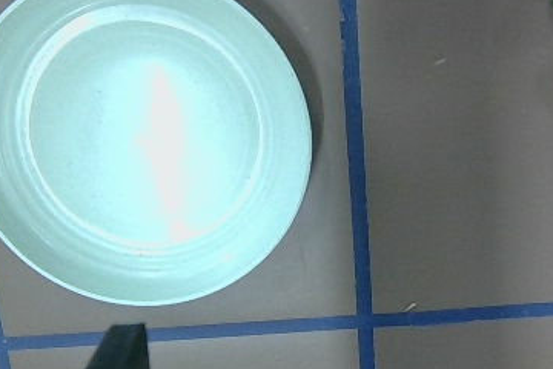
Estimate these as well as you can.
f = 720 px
Which of the image's two halves, right or left, should you print if you want the part of the plate @ [134, 117] in the print? Answer: left
Suppose a robot drags the plate @ [134, 117] a little to the left. Relative to the image, is that away from the centre or toward the centre? Answer: away from the centre
